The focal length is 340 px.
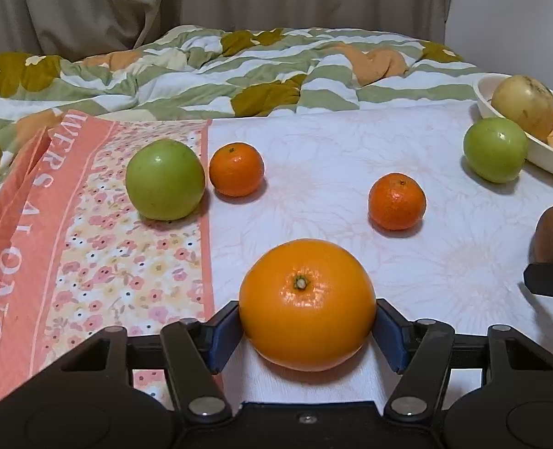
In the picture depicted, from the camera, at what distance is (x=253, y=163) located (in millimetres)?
222

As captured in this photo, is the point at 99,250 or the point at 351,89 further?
the point at 351,89

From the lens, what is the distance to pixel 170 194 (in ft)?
0.666

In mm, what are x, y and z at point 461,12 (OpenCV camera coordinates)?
(706, -852, 1015)

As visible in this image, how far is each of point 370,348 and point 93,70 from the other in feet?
3.203

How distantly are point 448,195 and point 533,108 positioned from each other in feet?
0.454

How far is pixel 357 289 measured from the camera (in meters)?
0.125

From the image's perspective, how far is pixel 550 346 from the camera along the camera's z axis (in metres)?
0.138

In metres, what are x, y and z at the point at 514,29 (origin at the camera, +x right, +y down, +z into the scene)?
(0.763, -0.656, 0.787)

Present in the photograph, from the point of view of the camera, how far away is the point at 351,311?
121 millimetres

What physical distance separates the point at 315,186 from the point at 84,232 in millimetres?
168

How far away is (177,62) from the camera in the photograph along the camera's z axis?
890 mm

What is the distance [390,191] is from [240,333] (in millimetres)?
118

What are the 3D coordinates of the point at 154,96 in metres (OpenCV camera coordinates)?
(-0.304, -0.312, 0.763)

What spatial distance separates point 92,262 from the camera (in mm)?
198

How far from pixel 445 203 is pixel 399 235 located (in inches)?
2.02

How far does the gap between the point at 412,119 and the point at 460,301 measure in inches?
7.85

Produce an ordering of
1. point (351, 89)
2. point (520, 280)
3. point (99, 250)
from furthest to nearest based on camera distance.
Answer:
point (351, 89) → point (99, 250) → point (520, 280)

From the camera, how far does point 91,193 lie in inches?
9.64

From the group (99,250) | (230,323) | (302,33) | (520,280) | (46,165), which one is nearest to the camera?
(230,323)

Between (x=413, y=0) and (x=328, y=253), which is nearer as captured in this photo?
(x=328, y=253)

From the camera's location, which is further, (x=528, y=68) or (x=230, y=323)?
(x=528, y=68)

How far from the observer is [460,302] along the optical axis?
0.167 metres
